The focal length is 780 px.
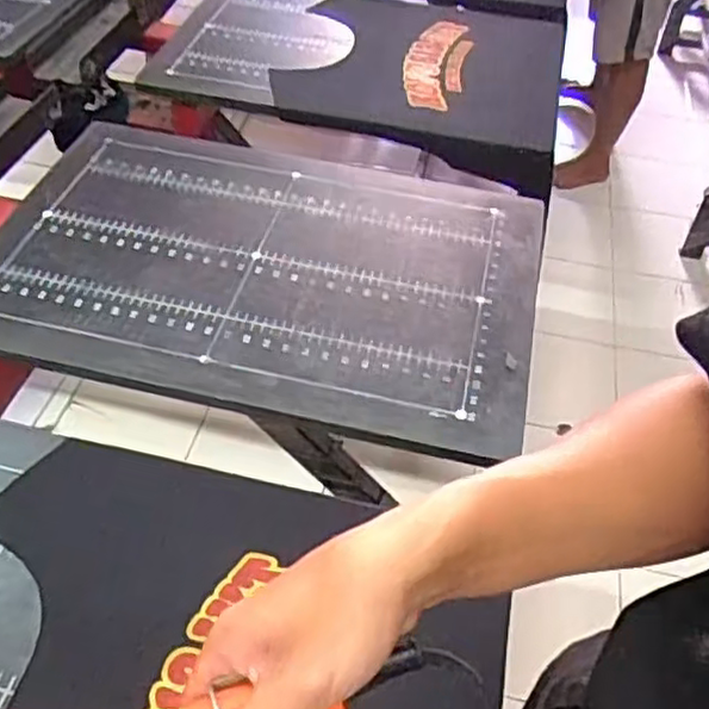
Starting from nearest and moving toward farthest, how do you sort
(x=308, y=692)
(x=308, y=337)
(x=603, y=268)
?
(x=308, y=692), (x=308, y=337), (x=603, y=268)

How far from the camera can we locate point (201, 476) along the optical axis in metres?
0.67

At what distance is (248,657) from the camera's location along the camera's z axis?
1.110ft

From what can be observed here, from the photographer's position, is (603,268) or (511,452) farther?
(603,268)

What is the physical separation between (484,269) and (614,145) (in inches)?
77.16

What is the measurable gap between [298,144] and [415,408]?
768mm

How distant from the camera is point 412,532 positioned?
0.35m

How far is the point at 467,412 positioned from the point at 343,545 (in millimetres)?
396

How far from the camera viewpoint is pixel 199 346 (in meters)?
0.77

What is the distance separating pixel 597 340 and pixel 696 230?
57.6 cm

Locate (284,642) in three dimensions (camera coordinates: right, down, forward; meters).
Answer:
(-0.029, 0.120, 0.330)

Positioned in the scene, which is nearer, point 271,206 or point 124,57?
point 271,206

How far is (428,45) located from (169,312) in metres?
0.72

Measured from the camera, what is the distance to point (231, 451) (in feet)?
4.80

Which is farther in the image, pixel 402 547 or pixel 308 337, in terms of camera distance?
pixel 308 337

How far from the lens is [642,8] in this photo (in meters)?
2.06

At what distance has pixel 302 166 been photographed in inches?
39.22

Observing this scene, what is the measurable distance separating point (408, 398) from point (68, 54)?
84.3 cm

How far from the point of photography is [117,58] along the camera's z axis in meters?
1.23

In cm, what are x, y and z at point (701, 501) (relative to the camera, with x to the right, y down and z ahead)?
(18.2, 7.6, 41.3)

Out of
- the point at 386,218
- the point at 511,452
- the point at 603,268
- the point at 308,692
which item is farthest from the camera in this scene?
the point at 603,268

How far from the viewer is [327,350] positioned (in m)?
0.78

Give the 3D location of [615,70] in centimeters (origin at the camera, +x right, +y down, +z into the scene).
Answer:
(81.2, -88.3, 238.3)
